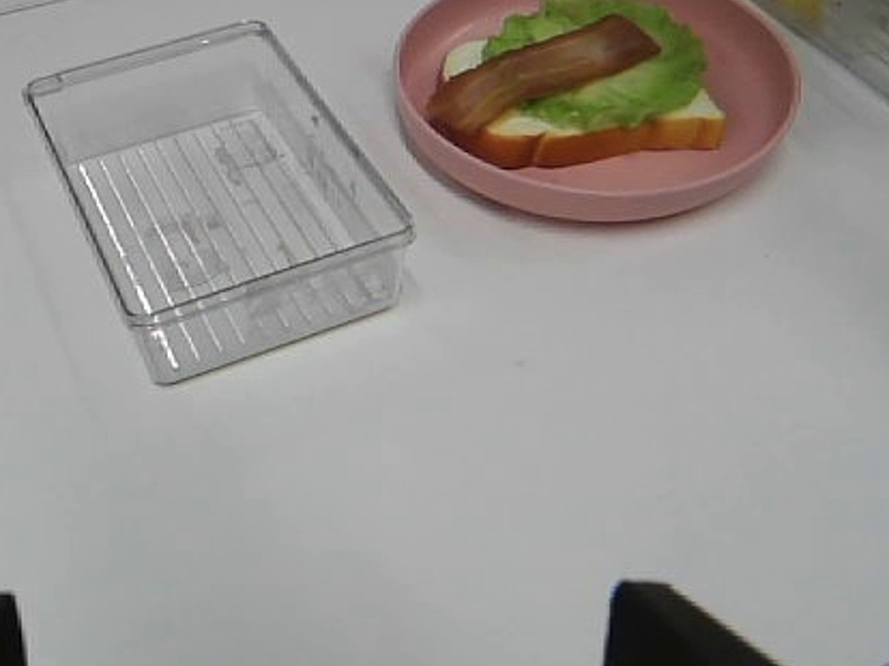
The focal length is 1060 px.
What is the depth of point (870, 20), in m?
0.574
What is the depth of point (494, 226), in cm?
53.1
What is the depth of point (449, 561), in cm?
40.8
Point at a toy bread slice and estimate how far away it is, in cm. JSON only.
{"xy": [516, 140], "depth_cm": 54.1}
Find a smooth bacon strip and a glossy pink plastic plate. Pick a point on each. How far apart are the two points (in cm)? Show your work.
Smooth bacon strip: at (563, 63), depth ≈ 55.7 cm
Glossy pink plastic plate: at (754, 80), depth ≈ 57.0 cm
Offset in the image plane ≈ 10.5 cm
Depth offset = 57.0 − 55.7 = 1.3 cm
Total distance = √(offset in the image plane² + depth offset²) = √(10.5² + 1.3²) = 10.6 cm
